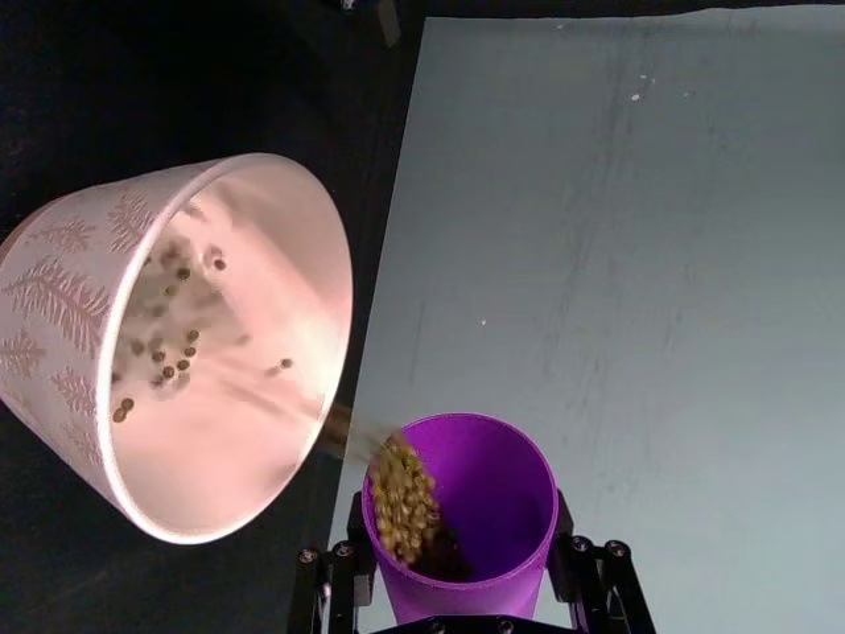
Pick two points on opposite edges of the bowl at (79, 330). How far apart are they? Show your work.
Actual span ≈ 11.1 cm
Edge pixels: (176, 167), (176, 543)
Apparent span = 543 - 167 = 376 px
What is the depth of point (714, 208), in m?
0.633
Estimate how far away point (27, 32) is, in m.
0.163
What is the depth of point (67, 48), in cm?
17.5
